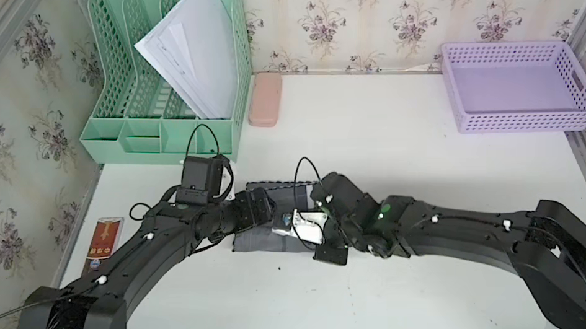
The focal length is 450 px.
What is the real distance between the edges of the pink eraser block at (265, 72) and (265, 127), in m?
0.179
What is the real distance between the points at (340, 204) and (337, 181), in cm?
3.4
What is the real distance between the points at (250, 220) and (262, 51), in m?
0.560
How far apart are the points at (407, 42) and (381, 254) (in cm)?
70.1
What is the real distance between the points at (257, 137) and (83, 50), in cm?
45.3
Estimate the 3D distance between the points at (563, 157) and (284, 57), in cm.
74.3
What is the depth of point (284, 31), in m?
1.183
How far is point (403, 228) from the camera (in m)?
0.612
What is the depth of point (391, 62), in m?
1.253
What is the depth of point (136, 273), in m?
0.502
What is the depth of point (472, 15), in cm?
114.8
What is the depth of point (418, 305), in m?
0.855
